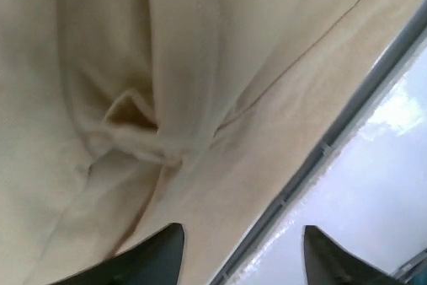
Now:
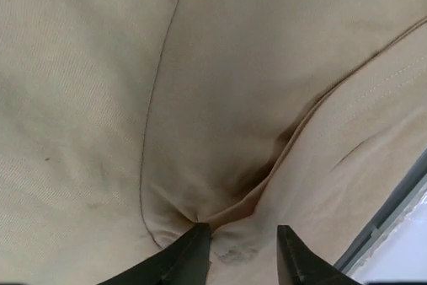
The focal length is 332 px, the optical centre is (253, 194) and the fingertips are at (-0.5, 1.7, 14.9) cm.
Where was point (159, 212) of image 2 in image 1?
[90, 102]
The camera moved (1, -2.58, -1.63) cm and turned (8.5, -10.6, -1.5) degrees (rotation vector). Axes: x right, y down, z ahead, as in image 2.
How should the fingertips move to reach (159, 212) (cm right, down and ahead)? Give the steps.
Match in image 1: (90, 102)
Lens distortion: small
Corrected for the turn = (90, 102) rotated by (-8.5, 10.6, 1.5) degrees = (166, 155)
Shift in y = 155 - 212 = -57 px
Pixels from centre = 155 - 194 = -39 px
Depth = (focal length * move down - pixels from centre * move ahead) / shift = (332 * (-2.58) - (-39) * (-1.63)) / (-57) = (-856.56 - 63.57) / (-57) = -920.13 / (-57) = 16.1 cm
Right of the camera = (x - centre x) * depth / focal length = (159 - 253) * 16.1 / 332 = -4.6 cm
Down from the camera = (y - centre y) * depth / focal length = (212 - 194) * 16.1 / 332 = 0.9 cm
Offset = (right, down, depth) - fingertips = (-4.6, 0.9, 16.1) - (-0.5, 1.7, 14.9) = (-4.1, -0.8, 1.2) cm
Is that point where the fingertips would close? maybe
